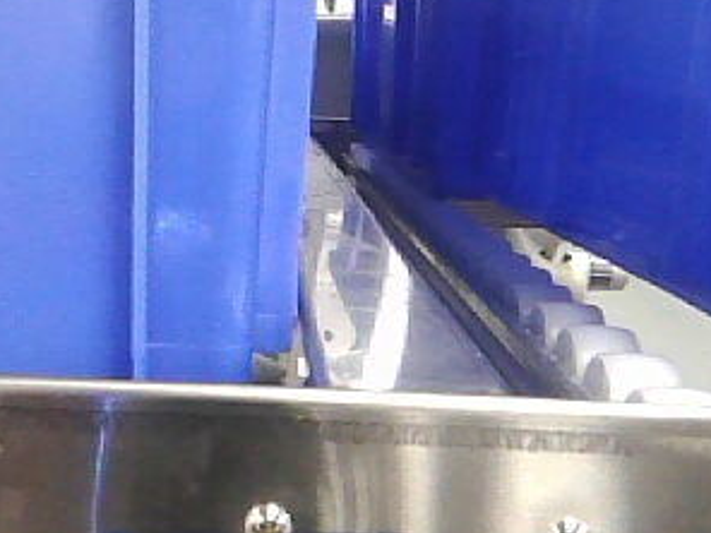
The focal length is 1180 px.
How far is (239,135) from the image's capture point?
252mm

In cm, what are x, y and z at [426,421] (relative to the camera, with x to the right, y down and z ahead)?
(1.3, 2.8, 21.8)

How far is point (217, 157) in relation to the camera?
0.251 m

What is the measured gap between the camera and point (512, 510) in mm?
228

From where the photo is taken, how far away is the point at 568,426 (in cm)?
22.0

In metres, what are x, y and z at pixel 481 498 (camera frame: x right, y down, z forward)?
(0.023, 0.044, 0.225)

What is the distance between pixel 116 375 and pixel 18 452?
4.9 centimetres

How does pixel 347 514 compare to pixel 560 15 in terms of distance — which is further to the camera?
pixel 560 15

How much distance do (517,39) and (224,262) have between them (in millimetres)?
418

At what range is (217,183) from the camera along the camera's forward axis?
0.253m

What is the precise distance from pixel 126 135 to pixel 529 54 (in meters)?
0.413

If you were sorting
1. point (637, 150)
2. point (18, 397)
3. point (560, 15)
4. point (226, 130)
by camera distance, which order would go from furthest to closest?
point (560, 15)
point (637, 150)
point (226, 130)
point (18, 397)

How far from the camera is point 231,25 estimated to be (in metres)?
0.244

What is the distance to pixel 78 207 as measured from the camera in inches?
9.72

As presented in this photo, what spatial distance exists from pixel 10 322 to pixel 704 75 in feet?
0.870

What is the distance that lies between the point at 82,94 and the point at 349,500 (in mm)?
99

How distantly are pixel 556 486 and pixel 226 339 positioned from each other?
8.5 centimetres

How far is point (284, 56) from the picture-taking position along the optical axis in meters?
0.266

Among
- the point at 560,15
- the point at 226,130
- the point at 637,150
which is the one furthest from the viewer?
the point at 560,15

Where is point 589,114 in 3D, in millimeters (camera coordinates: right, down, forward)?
(103, -68, 537)

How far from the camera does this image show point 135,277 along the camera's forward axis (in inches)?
9.82

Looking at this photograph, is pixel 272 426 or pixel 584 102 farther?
pixel 584 102

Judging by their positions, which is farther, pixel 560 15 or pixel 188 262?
pixel 560 15
